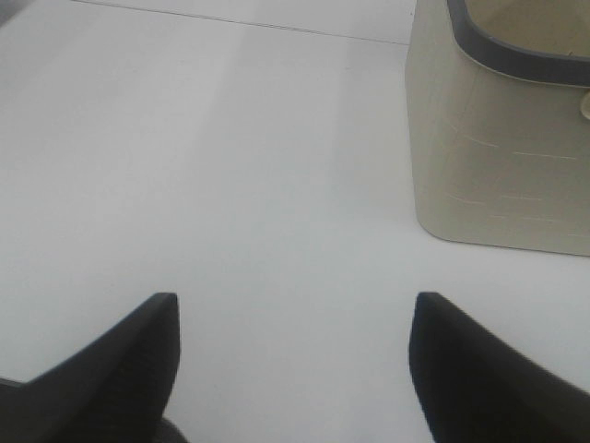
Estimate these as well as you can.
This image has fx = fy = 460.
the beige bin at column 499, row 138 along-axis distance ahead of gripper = 0.230 m
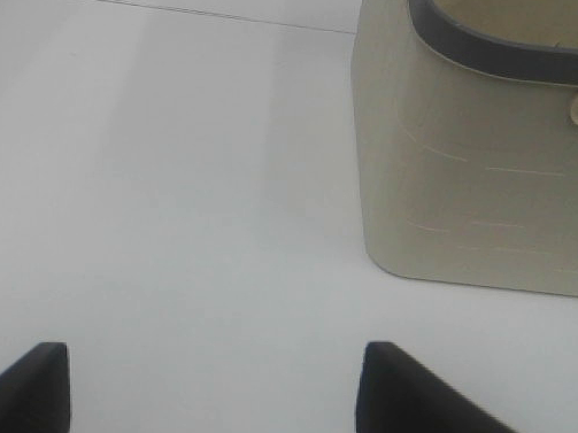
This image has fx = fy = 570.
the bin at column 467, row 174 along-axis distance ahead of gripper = 0.238 m
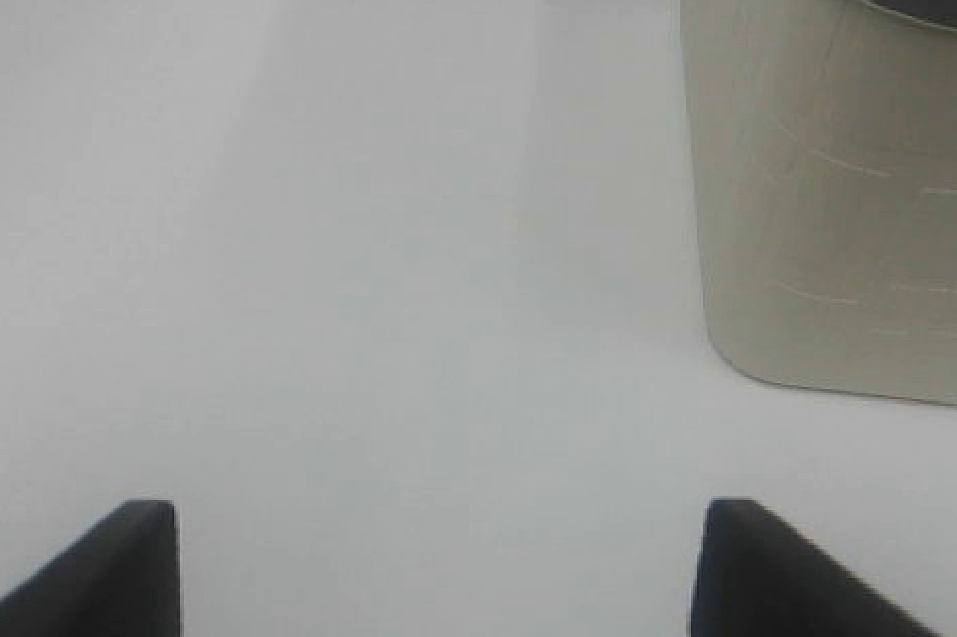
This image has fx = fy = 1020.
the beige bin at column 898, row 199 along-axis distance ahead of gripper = 0.237 m
